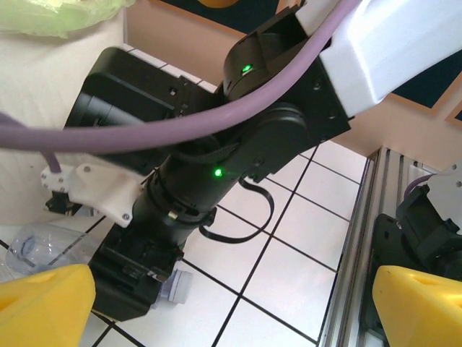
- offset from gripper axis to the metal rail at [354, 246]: right by 17.9 cm, then down by 20.6 cm
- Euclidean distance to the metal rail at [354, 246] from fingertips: 37.6 cm
